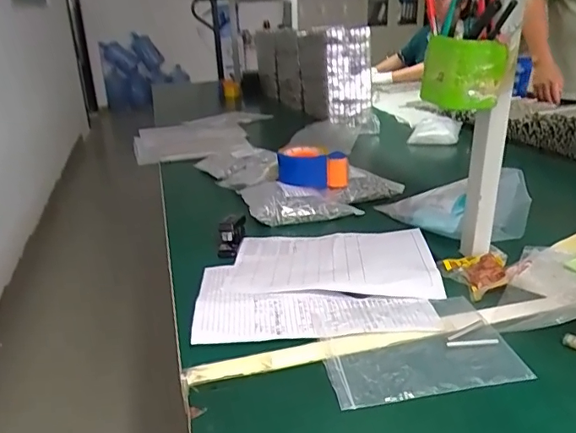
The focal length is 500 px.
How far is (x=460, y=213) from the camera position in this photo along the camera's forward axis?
76.3cm

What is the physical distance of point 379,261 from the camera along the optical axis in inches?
28.73

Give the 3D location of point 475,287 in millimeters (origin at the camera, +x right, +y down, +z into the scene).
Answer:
(245, 92, 650)

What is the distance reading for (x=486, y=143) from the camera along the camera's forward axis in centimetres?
68.3

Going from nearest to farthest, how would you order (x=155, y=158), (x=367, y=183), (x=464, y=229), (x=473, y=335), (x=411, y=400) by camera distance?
1. (x=411, y=400)
2. (x=473, y=335)
3. (x=464, y=229)
4. (x=367, y=183)
5. (x=155, y=158)

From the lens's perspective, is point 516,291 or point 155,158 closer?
point 516,291

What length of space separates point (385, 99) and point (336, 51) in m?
0.773

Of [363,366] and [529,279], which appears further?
[529,279]

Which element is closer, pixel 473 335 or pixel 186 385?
pixel 186 385

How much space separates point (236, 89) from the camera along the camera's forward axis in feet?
8.618

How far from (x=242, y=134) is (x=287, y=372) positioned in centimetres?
115.5

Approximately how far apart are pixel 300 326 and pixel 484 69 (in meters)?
0.385

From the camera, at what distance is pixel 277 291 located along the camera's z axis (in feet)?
2.163

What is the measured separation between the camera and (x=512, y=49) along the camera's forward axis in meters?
0.619

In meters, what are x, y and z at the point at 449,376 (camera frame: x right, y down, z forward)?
(0.166, 0.164, 0.509)

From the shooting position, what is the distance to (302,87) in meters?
2.081

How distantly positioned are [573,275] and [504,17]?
361mm

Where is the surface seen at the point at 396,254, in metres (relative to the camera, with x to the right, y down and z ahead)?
(0.165, 0.058, 0.754)

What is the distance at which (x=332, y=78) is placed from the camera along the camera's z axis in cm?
179.4

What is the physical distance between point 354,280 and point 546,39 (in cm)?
178.8

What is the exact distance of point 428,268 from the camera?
70.0 cm

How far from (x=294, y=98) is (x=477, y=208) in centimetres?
159.1

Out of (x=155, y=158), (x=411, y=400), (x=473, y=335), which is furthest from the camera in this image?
(x=155, y=158)
